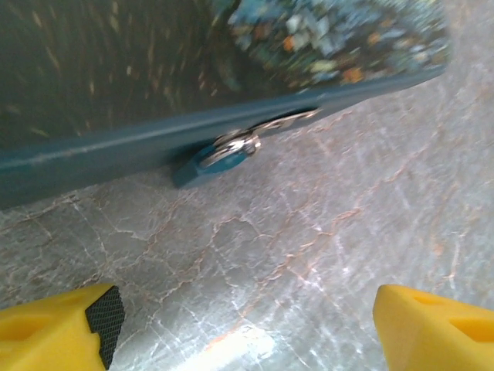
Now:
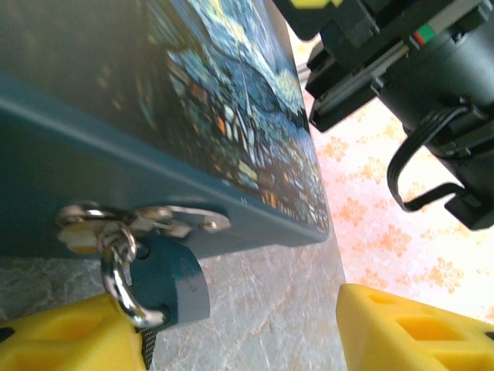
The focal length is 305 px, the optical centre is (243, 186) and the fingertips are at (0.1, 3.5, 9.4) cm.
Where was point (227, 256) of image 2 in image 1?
[349, 114]
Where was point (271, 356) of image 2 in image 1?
[411, 199]
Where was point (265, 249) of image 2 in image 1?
[399, 97]
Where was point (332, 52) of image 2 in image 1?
out of view
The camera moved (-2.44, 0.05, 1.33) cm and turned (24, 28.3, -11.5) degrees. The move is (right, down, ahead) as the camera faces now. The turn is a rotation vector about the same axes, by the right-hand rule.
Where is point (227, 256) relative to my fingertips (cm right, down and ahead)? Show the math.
Match in image 1: (349, 114)
Lens distortion: small
Corrected for the turn = (349, 114) rotated by (-24, -28.3, 11.5) degrees = (191, 252)
Parallax in x = 191 - 227 = -36 px
Pixels from centre = 191 - 243 = -52 px
Depth = (focal length * move right - pixels from centre * move ahead) / parallax = (305 * (-2.44) - (-52) * 1.33) / (-36) = (-744.2 - (-69.16)) / (-36) = -675.04 / (-36) = 18.8 cm
Right of the camera = (x - centre x) * depth / focal length = (227 - 243) * 18.8 / 305 = -1.0 cm
Down from the camera = (y - centre y) * depth / focal length = (256 - 186) * 18.8 / 305 = 4.3 cm
From the fingertips = (right, down, depth) - fingertips = (-1.0, 4.3, 18.8) - (0.1, 3.5, 9.4) = (-1.1, 0.8, 9.4) cm
Between the fingers? no
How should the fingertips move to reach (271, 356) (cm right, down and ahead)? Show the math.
Match in image 1: (411, 199)
Lens distortion: small
Corrected for the turn = (411, 199) rotated by (-24, -28.3, 11.5) degrees = (235, 348)
Parallax in x = 235 - 271 = -36 px
Pixels from centre = 235 - 243 = -8 px
Depth = (focal length * move right - pixels from centre * move ahead) / parallax = (305 * (-2.44) - (-8) * 1.33) / (-36) = (-744.2 - (-10.64)) / (-36) = -733.56 / (-36) = 20.4 cm
Right of the camera = (x - centre x) * depth / focal length = (271 - 243) * 20.4 / 305 = 1.9 cm
Down from the camera = (y - centre y) * depth / focal length = (356 - 186) * 20.4 / 305 = 11.4 cm
From the fingertips = (right, down, depth) - fingertips = (1.9, 11.4, 20.4) - (0.1, 3.5, 9.4) = (1.8, 7.9, 11.0) cm
Between the fingers? no
